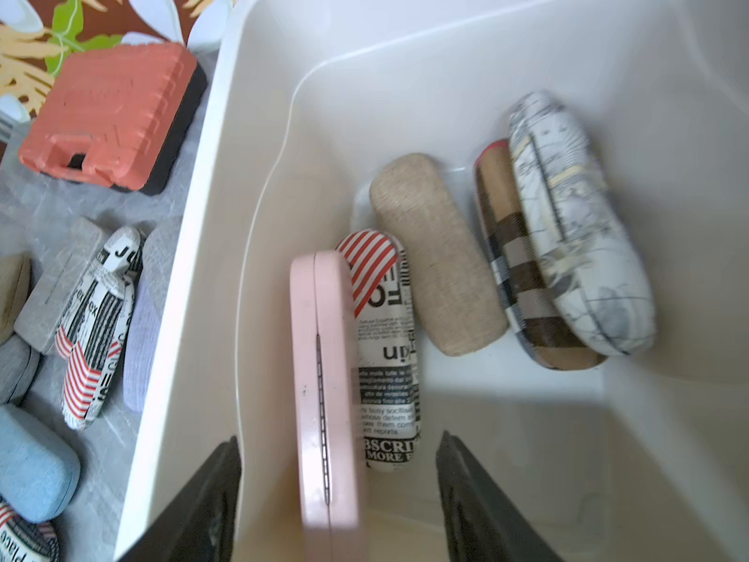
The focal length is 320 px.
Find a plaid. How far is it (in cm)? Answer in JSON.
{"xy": [547, 338], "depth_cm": 18.6}
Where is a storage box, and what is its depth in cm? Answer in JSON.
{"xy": [631, 455], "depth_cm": 17.9}
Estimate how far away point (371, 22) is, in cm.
18.5
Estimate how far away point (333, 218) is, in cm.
26.1
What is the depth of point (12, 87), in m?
0.593
